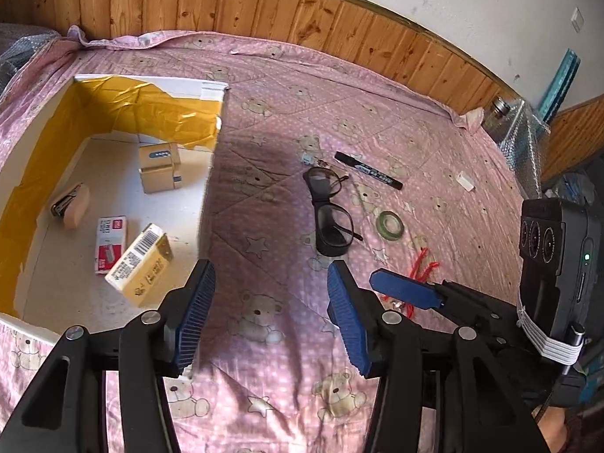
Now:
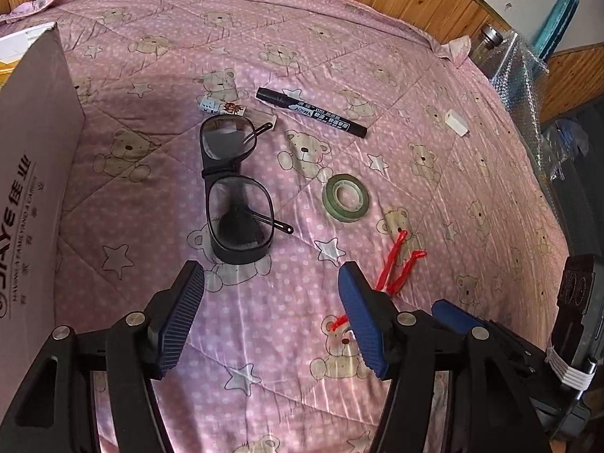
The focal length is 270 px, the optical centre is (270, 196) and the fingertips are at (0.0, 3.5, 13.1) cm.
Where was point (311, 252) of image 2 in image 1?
[370, 255]
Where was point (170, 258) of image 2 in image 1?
[291, 248]
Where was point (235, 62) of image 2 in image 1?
[319, 131]
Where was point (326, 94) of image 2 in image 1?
[377, 159]
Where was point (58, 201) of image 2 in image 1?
[211, 205]
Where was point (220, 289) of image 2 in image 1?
[321, 269]
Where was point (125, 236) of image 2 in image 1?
[262, 233]
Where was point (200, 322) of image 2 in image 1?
[309, 288]
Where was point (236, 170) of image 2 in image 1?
[330, 201]
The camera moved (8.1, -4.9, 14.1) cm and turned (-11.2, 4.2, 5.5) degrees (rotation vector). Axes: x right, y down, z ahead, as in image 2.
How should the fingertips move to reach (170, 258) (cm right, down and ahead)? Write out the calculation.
In image 1: (291, 248)
Lens distortion: too large to triangulate
Estimated depth ≈ 19.2 cm
Right of the camera ≈ -7.6 cm
Down from the camera ≈ 4.7 cm
Offset = (right, down, depth) - fingertips = (-7.6, 4.7, 19.2) - (0.0, 3.5, 13.1) = (-7.6, 1.2, 6.1) cm
Would the fingertips close on that exact spot? no
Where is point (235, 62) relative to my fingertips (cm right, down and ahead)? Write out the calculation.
In image 1: (319, 131)
Lens distortion: too large to triangulate
Estimated depth ≈ 29.9 cm
Right of the camera ≈ -4.2 cm
Down from the camera ≈ -16.3 cm
Offset = (right, down, depth) - fingertips = (-4.2, -16.3, 29.9) - (0.0, 3.5, 13.1) = (-4.2, -19.8, 16.8) cm
Would the fingertips close on that exact spot? no
